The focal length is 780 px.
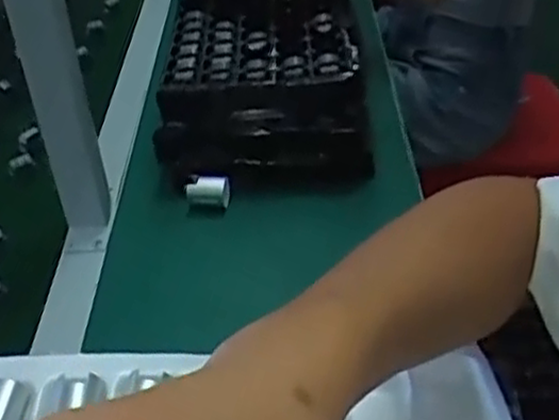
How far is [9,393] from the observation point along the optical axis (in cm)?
45.5

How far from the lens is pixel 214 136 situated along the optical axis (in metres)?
0.786

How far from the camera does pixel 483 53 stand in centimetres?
118.5

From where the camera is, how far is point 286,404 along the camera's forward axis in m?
0.244

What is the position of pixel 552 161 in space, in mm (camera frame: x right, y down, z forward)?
(475, -85, 1378)

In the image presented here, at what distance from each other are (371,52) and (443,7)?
0.130 m

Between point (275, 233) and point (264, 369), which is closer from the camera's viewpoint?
point (264, 369)

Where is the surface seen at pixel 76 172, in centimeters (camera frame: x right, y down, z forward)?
(-19.1, -3.5, 72.0)

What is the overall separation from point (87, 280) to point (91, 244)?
0.119ft

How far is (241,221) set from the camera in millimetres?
773

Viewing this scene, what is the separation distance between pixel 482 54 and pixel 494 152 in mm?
174

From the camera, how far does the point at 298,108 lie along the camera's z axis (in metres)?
0.780

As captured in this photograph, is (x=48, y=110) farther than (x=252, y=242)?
No

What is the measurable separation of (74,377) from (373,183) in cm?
42.4

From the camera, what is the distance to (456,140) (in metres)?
1.228

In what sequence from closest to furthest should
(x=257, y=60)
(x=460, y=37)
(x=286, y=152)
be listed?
(x=286, y=152) → (x=257, y=60) → (x=460, y=37)

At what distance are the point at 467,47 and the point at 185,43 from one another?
50.2 cm

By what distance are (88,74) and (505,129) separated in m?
0.664

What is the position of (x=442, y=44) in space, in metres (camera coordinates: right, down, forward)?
(0.252, -0.257, 1.210)

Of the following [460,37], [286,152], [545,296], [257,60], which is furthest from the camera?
[460,37]

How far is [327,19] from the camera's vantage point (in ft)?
3.023

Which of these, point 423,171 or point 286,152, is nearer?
point 286,152

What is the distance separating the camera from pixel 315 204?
2.596ft
